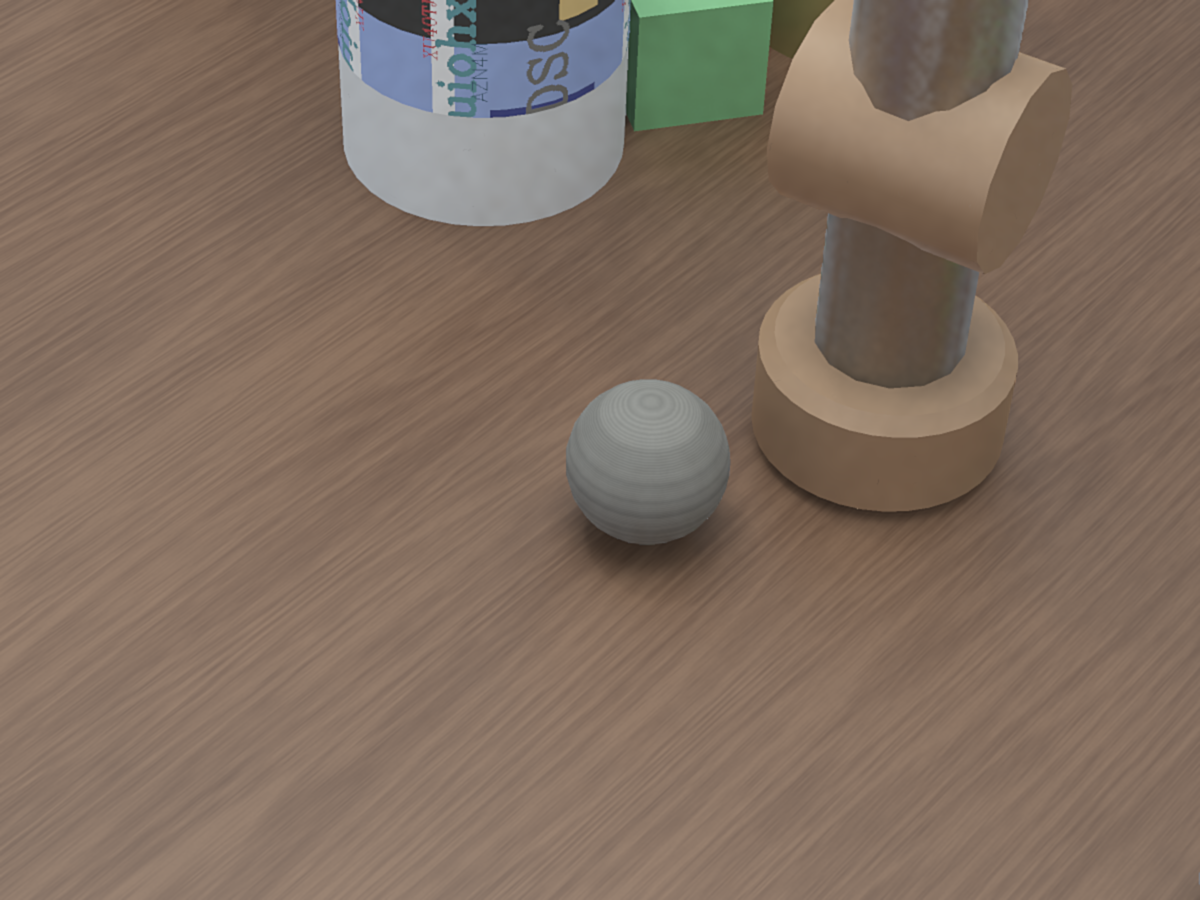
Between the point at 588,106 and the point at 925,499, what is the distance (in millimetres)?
164

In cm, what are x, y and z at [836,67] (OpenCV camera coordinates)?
(5.7, -9.2, 59.3)

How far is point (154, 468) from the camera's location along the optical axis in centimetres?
66.3

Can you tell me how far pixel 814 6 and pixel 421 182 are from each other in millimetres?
149

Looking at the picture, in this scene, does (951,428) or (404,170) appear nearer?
(951,428)

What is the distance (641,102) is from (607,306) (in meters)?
0.087

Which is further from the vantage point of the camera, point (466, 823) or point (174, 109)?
point (174, 109)

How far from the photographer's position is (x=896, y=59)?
1.893 feet

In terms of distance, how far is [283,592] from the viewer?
0.632 m

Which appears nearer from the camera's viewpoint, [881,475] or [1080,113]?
[881,475]

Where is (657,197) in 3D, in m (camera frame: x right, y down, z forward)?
(0.018, -0.077, 0.755)

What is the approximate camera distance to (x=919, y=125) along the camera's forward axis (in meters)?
0.584

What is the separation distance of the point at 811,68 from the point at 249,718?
8.22 inches

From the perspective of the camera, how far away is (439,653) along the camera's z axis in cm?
61.8

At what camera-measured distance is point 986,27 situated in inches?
22.40

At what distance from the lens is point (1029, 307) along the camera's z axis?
72.2 cm

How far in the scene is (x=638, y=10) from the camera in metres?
0.752

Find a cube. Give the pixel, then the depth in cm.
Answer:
(696, 61), 76.6 cm
